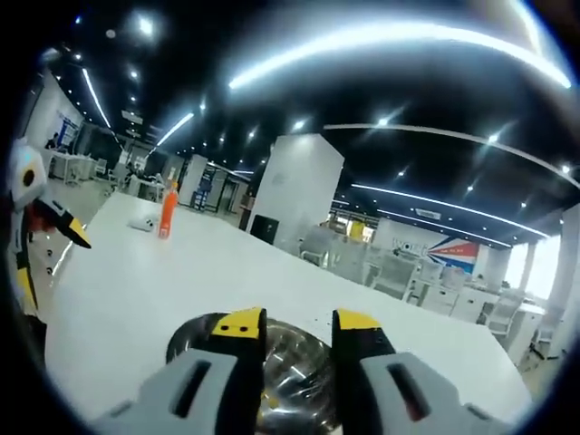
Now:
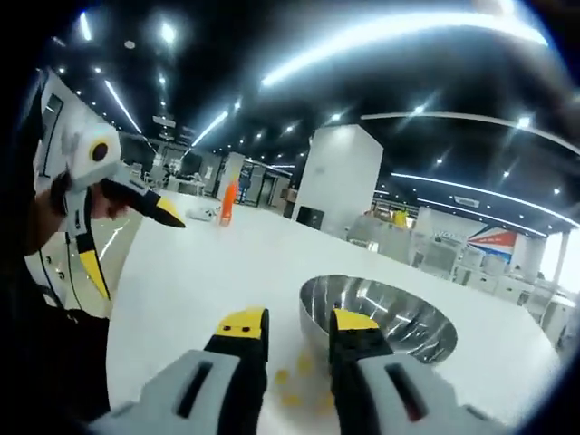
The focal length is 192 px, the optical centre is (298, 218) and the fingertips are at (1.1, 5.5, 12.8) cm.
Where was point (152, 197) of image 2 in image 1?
[67, 218]
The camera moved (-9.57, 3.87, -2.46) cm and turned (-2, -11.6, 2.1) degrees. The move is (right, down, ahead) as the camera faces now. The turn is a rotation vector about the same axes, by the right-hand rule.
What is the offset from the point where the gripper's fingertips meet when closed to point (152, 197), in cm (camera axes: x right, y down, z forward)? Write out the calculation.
In image 1: (67, 218)
Lens distortion: too large to triangulate
Estimated depth: about 19.1 cm
Right of the camera: about -18.6 cm
Down from the camera: about -2.7 cm
Offset = (right, down, depth) - fingertips = (-18.6, -2.7, 19.1) - (1.1, 5.5, 12.8) = (-19.7, -8.2, 6.3) cm
Would the fingertips close on that exact spot? no
